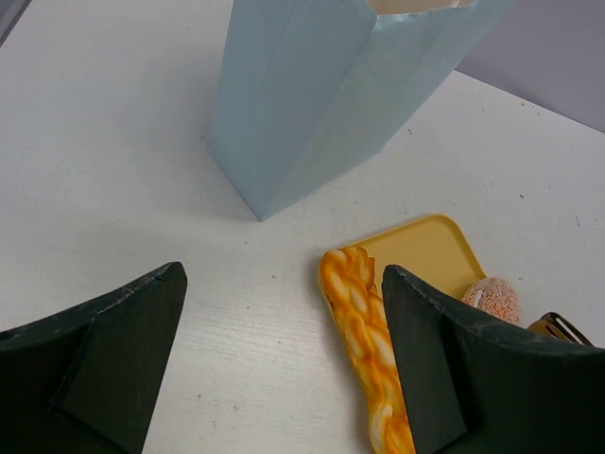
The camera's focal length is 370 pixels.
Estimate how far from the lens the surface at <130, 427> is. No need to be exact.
~0.10 meters
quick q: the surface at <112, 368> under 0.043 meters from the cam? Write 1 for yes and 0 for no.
0
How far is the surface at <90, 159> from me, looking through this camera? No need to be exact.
~0.38 meters
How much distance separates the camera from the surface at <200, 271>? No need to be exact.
~0.38 meters
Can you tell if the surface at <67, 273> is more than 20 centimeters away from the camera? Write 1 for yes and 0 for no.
1
